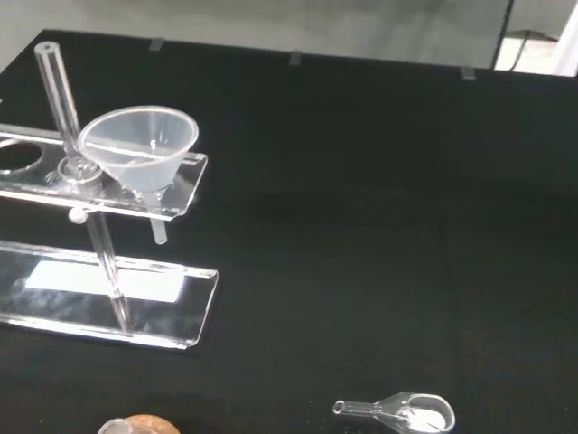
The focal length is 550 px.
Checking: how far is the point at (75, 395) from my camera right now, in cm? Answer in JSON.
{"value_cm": 50.5}
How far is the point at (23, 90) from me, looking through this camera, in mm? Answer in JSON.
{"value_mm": 852}
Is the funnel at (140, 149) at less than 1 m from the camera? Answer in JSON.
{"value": true}
